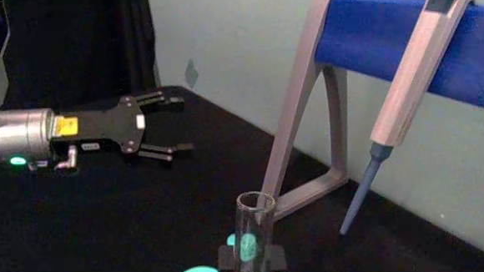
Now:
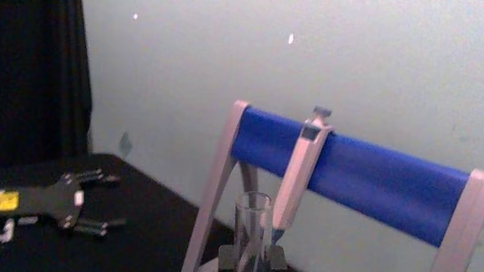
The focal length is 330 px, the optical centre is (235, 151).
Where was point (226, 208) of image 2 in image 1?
[308, 131]
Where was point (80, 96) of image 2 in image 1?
[142, 26]
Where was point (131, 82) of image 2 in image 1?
[191, 0]
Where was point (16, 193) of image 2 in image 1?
[75, 118]
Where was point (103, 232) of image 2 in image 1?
[169, 157]
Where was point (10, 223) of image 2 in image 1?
[73, 149]
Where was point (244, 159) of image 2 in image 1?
[333, 63]
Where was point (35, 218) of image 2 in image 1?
[97, 144]
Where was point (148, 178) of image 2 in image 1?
[217, 108]
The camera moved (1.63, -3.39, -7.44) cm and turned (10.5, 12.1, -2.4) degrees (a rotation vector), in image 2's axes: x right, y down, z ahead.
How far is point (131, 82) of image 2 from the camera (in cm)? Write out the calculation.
Match in image 1: (191, 0)
Lens distortion: small
Without the rotation = (191, 0) rotated by (-10.5, -12.1, 2.4) degrees = (127, 60)
Parallax in y = 60 - 82 = -22 px
Pixels from centre = 60 - 151 = -91 px
Depth = (focal length * move down - pixels from centre * move ahead) / parallax = (330 * (-3.39) - (-91) * (-7.44)) / (-22) = (-1118.7 - 677.04) / (-22) = -1795.74 / (-22) = 81.6 cm
